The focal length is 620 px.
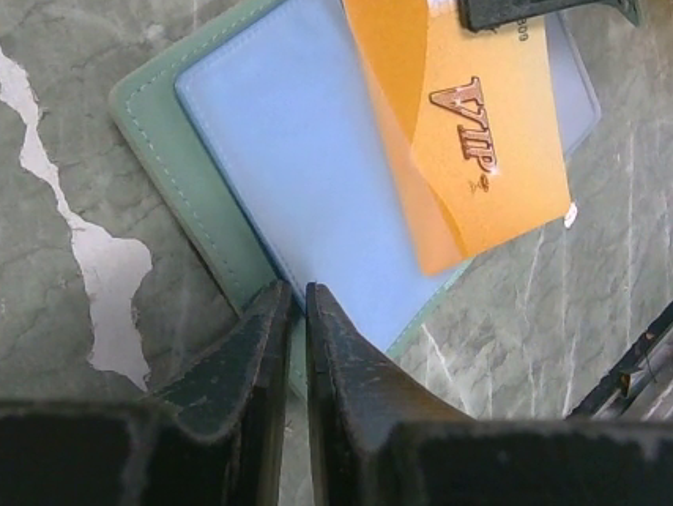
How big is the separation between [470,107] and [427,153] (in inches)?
0.69

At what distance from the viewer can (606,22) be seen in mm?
250

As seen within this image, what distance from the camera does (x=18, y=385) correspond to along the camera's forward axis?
119mm

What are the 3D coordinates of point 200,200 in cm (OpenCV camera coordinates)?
(-3.0, -1.1, 13.4)

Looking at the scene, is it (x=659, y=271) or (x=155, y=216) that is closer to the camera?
(x=155, y=216)

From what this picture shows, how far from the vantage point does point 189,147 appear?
13.0cm

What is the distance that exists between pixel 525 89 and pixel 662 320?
0.205m

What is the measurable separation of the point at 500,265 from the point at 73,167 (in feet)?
0.474

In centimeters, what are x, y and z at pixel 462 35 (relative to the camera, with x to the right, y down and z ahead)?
(3.4, -5.8, 16.4)

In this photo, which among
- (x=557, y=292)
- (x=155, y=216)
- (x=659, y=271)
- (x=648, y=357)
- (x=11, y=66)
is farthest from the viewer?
(x=648, y=357)

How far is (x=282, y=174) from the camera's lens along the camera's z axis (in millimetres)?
144

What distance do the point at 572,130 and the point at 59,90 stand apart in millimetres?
160

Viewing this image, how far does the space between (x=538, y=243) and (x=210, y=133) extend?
14.2 cm

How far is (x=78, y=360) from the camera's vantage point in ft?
0.415

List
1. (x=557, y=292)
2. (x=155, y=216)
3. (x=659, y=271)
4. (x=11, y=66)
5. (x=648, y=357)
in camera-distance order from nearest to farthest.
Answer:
(x=11, y=66)
(x=155, y=216)
(x=557, y=292)
(x=659, y=271)
(x=648, y=357)

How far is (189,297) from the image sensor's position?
0.142 m

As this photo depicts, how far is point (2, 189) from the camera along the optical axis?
115 millimetres

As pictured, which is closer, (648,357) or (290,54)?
(290,54)

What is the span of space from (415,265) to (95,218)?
89 millimetres

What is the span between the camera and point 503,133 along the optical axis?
0.580 ft

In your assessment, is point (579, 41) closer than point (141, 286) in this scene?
No

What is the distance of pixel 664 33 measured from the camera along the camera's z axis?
0.282 m

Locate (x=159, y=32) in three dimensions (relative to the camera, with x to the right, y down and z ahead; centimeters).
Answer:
(-3.9, -4.9, 13.2)
